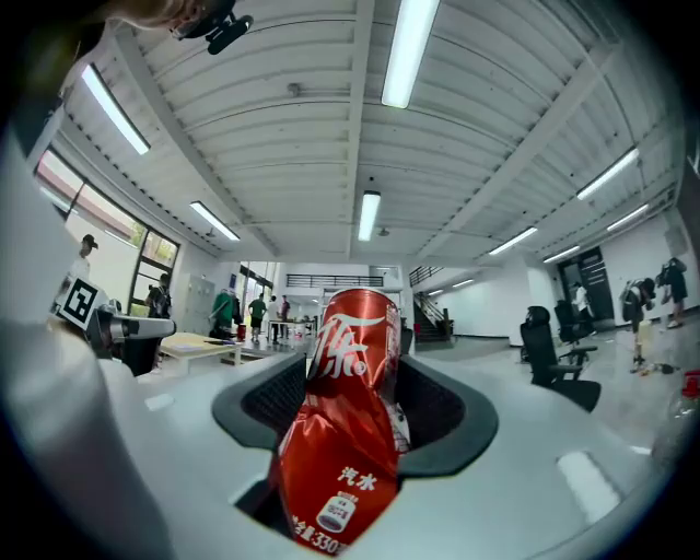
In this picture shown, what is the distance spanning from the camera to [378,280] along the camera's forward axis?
5.297 metres

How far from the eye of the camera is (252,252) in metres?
3.958

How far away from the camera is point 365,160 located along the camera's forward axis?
168.2 cm

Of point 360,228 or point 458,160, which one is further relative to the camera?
point 360,228

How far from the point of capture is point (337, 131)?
1332 millimetres

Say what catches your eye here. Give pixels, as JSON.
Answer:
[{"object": "can", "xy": [341, 438]}]

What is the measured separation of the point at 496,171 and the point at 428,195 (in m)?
1.001

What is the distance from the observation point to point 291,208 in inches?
98.65

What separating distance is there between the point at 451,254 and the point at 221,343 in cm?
498.3

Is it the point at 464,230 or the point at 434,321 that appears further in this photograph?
the point at 434,321

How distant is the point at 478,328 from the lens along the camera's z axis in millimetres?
4796

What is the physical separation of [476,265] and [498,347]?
245.1cm

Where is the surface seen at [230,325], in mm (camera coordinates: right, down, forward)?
(-3675, 1486, 4025)

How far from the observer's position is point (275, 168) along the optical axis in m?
1.732

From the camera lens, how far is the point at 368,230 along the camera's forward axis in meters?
2.516

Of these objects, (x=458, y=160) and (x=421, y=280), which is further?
(x=421, y=280)

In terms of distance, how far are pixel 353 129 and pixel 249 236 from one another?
3172 mm

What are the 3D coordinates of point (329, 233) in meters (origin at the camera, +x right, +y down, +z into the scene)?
(-0.536, -0.840, 3.284)
